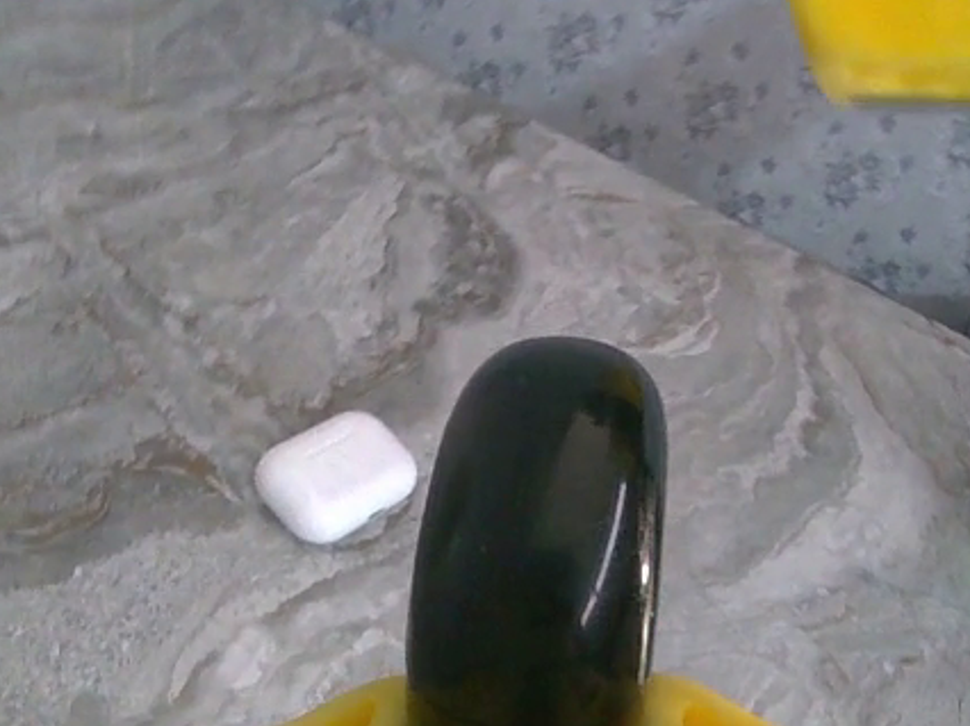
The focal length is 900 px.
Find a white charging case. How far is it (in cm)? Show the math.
Pixel: (335, 479)
Edges: (273, 513), (400, 440)
Size in the image = √((400 − 273)² + (513 − 440)²) = 146 px
True size ≈ 5.8 cm
Depth = focal length × true size / size in the image = 900 × 5.8 / 146 = 35.8 cm
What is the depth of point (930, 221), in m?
0.605
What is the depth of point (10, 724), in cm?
26.3
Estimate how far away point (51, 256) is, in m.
0.397
